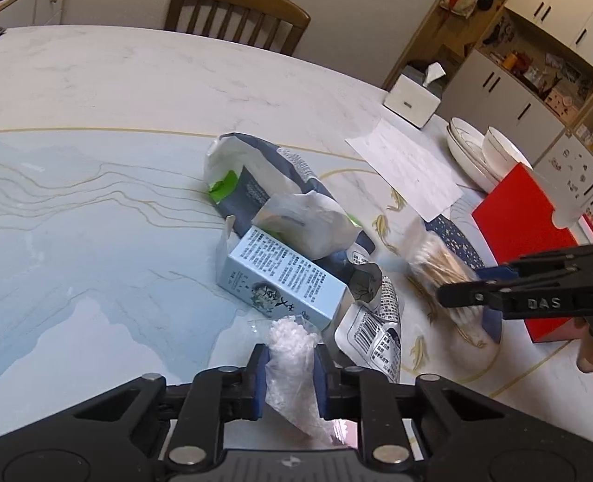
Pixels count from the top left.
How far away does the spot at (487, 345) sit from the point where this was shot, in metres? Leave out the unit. 0.287
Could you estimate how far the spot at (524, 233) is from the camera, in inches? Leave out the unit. 14.5
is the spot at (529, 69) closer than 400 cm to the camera yes
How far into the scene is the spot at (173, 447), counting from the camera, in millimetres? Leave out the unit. 58
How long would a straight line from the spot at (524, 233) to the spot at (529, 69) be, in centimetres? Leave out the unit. 260.1
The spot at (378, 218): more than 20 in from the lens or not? no
